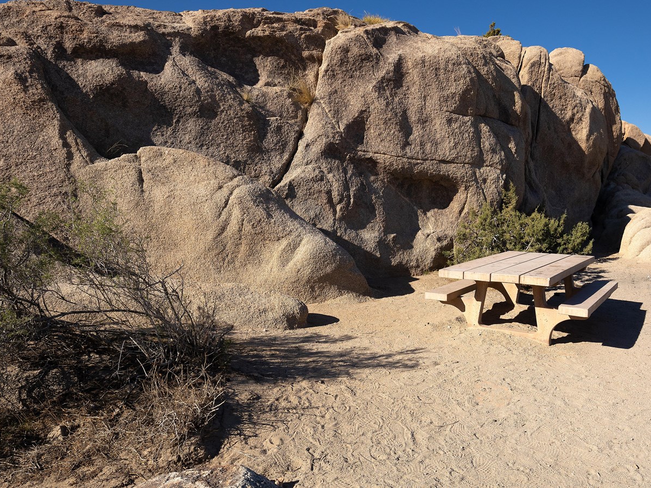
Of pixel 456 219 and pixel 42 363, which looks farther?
pixel 456 219

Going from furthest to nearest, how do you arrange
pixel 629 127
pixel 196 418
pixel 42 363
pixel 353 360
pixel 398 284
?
1. pixel 629 127
2. pixel 398 284
3. pixel 353 360
4. pixel 42 363
5. pixel 196 418

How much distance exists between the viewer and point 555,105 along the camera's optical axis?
36.6 ft

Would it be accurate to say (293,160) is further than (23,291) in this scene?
Yes

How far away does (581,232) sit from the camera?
27.7 ft

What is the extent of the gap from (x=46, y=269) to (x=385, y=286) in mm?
4916

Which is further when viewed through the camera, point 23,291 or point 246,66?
point 246,66

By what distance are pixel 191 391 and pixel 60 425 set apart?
80 cm

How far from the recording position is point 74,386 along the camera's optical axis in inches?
146

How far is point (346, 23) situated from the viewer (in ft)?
30.0

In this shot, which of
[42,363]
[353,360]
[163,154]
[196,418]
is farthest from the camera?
[163,154]

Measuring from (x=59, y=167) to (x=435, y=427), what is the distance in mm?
5431

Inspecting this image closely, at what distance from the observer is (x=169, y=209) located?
645cm

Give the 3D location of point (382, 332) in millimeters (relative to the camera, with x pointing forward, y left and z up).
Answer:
(5510, -589, -917)

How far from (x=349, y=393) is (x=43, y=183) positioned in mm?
4726

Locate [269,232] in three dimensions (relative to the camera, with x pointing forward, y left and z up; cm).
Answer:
(652, 66, 13)

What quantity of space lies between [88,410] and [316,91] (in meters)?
6.36

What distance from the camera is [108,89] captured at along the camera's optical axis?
24.6 ft

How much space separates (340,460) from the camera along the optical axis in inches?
119

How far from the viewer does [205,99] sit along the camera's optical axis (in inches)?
307

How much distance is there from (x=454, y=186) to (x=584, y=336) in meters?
4.21

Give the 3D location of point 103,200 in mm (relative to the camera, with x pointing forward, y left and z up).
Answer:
(6217, 2481, 484)

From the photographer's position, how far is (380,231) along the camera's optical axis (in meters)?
8.29
